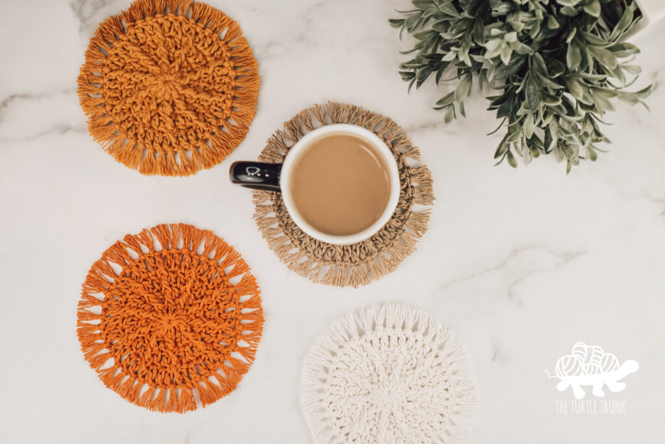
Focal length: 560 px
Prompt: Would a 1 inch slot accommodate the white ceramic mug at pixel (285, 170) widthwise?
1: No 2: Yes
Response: 1: No

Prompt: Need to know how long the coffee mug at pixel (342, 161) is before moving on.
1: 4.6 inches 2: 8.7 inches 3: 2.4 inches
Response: 1: 4.6 inches

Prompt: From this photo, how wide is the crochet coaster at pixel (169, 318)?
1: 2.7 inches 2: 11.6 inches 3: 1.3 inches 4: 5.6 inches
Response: 4: 5.6 inches

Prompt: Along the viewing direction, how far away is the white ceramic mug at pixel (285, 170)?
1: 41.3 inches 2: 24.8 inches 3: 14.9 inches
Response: 3: 14.9 inches

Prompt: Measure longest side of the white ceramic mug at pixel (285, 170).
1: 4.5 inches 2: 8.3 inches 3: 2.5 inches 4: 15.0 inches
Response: 1: 4.5 inches

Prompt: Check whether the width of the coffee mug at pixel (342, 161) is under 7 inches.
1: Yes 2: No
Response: 1: Yes

